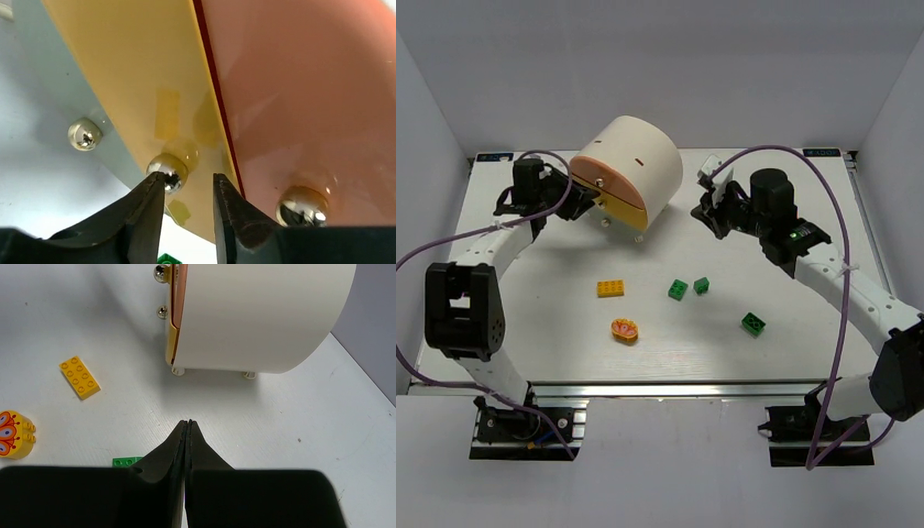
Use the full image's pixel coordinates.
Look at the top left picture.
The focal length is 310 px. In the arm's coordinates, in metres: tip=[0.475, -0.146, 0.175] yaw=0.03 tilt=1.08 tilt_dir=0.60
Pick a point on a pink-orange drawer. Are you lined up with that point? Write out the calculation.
Pink-orange drawer: at (322, 95)
Going straight down, the gripper lands at: (17, 124)
Offset right in the picture ≈ -0.003 m
Offset up in the picture ≈ 0.049 m
Picture right, in the arm's axes = (cos(yaw), sin(yaw)) = (cos(0.03), sin(0.03)) = (1.000, 0.030)
Picture up, in the arm's axes = (-sin(yaw), cos(yaw)) = (-0.030, 1.000)
Move = offset right × picture right + offset up × picture up = -0.003 × (1.000, 0.030) + 0.049 × (-0.030, 1.000) = (-0.004, 0.049) m
Target = tip + move = (0.475, -0.146) + (-0.004, 0.049) = (0.471, -0.097) m
Length of the move = √((-0.004)² + 0.049²) = 0.049 m
Lined up (within 0.02 m)? 0.049 ≥ 0.02, so no
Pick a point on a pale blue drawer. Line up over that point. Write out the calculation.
Pale blue drawer: at (54, 73)
Going straight down, the gripper lands at: (17, 124)
Offset right in the picture ≈ 0.000 m
Offset up in the picture ≈ 0.043 m
Picture right, in the arm's axes = (cos(yaw), sin(yaw)) = (cos(0.03), sin(0.03)) = (1.000, 0.030)
Picture up, in the arm's axes = (-sin(yaw), cos(yaw)) = (-0.030, 1.000)
Move = offset right × picture right + offset up × picture up = 0.000 × (1.000, 0.030) + 0.043 × (-0.030, 1.000) = (-0.001, 0.043) m
Target = tip + move = (0.475, -0.146) + (-0.001, 0.043) = (0.474, -0.103) m
Length of the move = √((-0.001)² + 0.043²) = 0.043 m
Lined up to begin with (within 0.02 m)? 0.043 ≥ 0.02, so no
